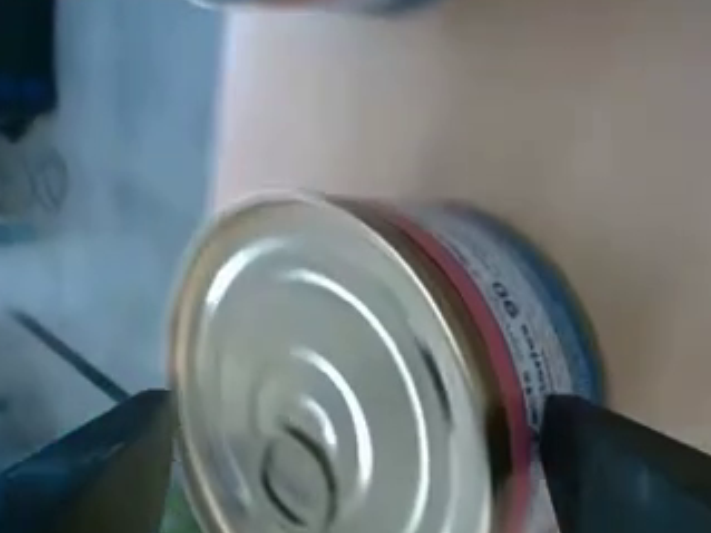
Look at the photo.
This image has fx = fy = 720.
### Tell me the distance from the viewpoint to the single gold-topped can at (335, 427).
0.124 meters

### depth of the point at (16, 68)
2.266 meters

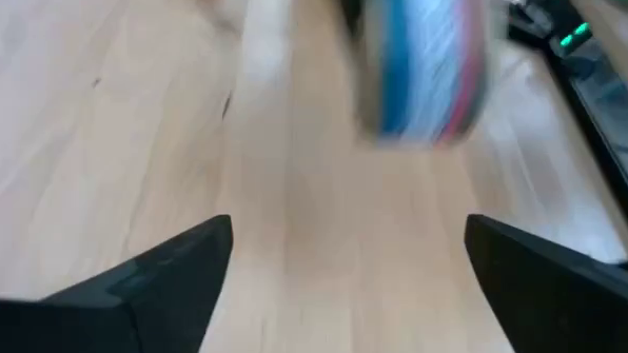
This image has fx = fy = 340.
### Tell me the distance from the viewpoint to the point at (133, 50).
0.258 meters

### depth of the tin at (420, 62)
0.125 meters

